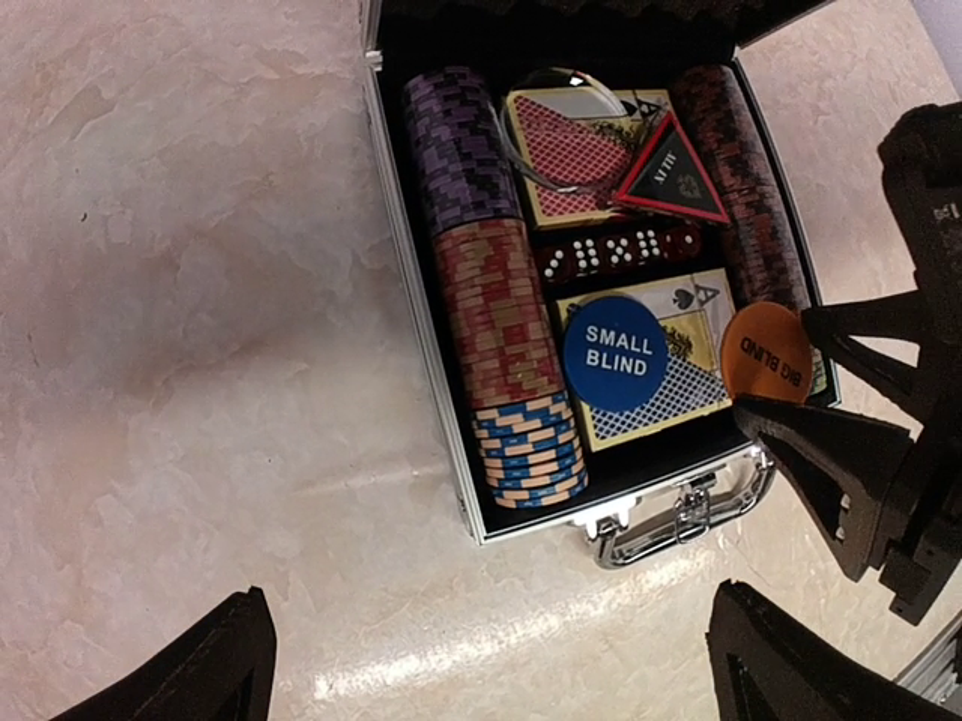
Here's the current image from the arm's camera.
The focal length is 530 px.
Q1. Move the jaws to point at the case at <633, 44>: how far each way? Roughly is fine.
A1. 7 cm to the right / 13 cm up

Q2. Could you estimate how far the handle is from the fingertips of the gripper? Roughly is fine.
A2. about 17 cm

Q3. Tell me the sideways distance I'd have to cover to line up with the blue-striped chip at <543, 502>. Roughly is fine.
A3. 2 cm to the right

Q4. Tell me if the blue disc at <617, 346> is further right than the fingers. Write 1 for yes and 0 for no.
A4. 1

Q5. What is the forward (approach-axis) distance from the jaw tips to the case? Roughly is fine.
A5. about 20 cm

Q6. In gripper-forward terms, how far away is the blue disc at <617, 346> from the tips? Roughly is fine.
A6. about 13 cm

